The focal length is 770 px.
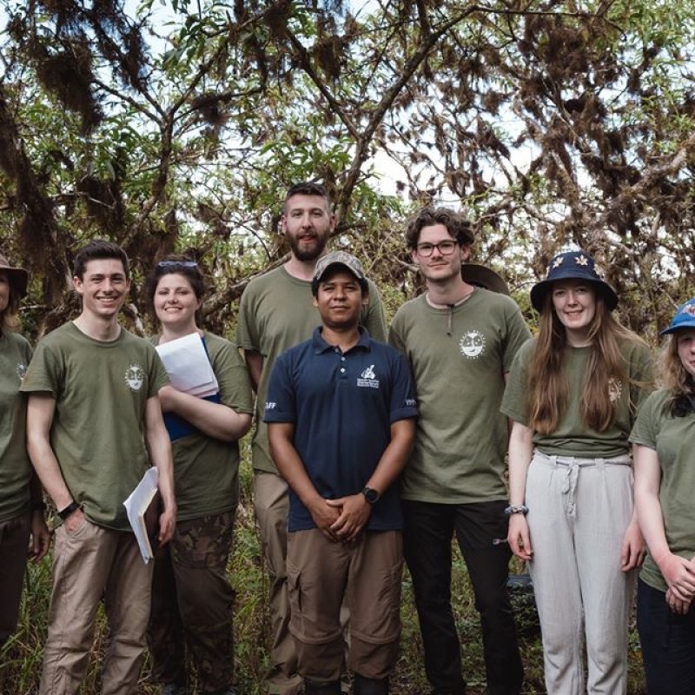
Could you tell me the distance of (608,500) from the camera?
124 inches

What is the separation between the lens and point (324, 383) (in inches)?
135

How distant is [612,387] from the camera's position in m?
3.25

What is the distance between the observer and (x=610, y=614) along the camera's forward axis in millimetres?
3098

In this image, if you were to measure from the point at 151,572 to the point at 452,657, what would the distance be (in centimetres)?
151

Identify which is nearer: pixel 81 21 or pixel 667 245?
pixel 81 21

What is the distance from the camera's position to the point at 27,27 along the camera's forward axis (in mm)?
5430

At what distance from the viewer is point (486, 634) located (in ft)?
11.9

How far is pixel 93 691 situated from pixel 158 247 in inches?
142

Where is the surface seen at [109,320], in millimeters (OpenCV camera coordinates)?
(-1082, -124, 3494)

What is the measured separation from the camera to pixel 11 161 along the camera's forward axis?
544cm

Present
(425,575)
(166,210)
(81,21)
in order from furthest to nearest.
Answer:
1. (166,210)
2. (81,21)
3. (425,575)

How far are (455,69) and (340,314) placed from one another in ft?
23.6

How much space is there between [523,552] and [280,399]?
1254 mm

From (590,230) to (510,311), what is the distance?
5517mm

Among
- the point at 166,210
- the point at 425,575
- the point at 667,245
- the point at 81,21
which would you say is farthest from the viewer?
the point at 667,245

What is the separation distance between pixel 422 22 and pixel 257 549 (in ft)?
14.2

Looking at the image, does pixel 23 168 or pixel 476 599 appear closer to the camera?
pixel 476 599

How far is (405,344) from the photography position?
153 inches

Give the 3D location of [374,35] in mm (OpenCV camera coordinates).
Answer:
(301, -3439, 8477)

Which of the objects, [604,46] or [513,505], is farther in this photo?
[604,46]

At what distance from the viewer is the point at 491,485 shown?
3633 millimetres

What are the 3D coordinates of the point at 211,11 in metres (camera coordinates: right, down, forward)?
(-0.94, -2.33, 5.33)
